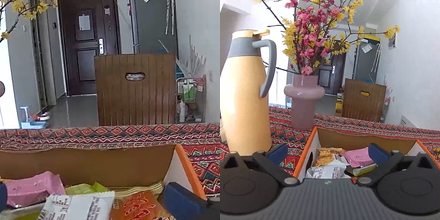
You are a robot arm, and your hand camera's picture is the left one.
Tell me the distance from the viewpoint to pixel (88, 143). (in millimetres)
525 millimetres
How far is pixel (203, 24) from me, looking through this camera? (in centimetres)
182 centimetres
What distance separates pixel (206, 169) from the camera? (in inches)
15 inches
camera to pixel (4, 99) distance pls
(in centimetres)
273 centimetres
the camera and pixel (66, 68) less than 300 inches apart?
yes
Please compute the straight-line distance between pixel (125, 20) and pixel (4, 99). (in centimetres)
275 centimetres
